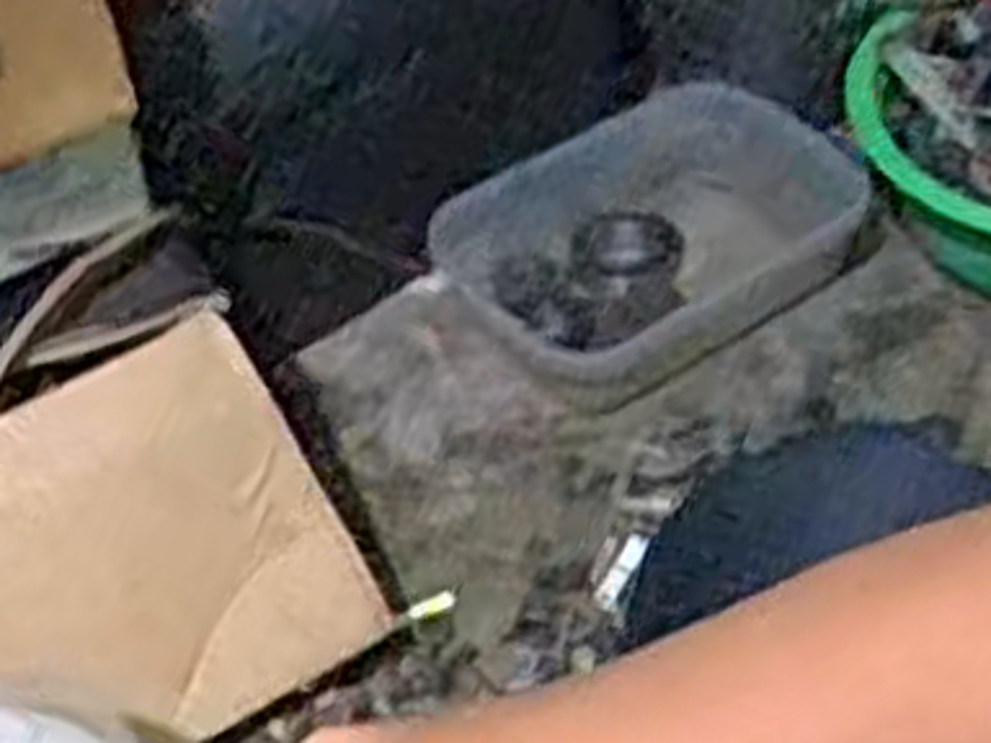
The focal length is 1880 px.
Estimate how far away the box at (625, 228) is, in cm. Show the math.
Edge pixels: (483, 332), (839, 144)
Physical span ≈ 25.0 cm
Apparent span = √((839 − 483)² + (332 − 144)²) = 403 px
Distance = focal length × physical span ÷ apparent span = 1880 × 25.0 ÷ 403 = 116.6 cm
